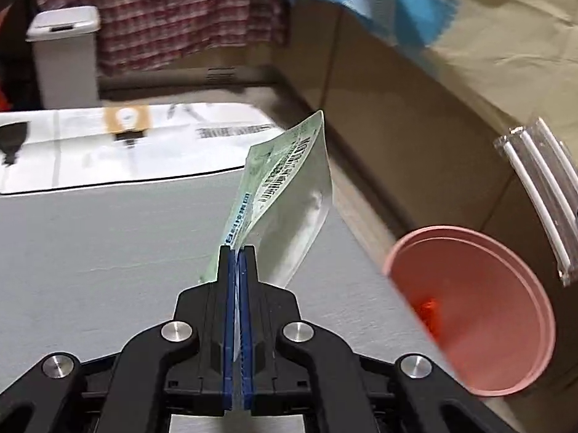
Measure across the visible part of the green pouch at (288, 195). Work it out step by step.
Real span ≈ 4.0 cm
Edge pixels: (241, 180), (331, 209)
Apparent span = √((331 - 241)² + (209 - 180)²) = 95 px
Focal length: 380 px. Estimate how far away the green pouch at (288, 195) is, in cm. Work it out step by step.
Distance = focal length × real span / apparent span = 380 × 4.0 / 95 = 16.0 cm
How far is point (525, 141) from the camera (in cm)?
18.9
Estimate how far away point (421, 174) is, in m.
0.703
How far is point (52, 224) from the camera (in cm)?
35.5
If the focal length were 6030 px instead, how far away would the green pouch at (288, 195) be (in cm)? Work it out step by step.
Distance = focal length × real span / apparent span = 6030 × 4.0 / 95 = 253.9 cm
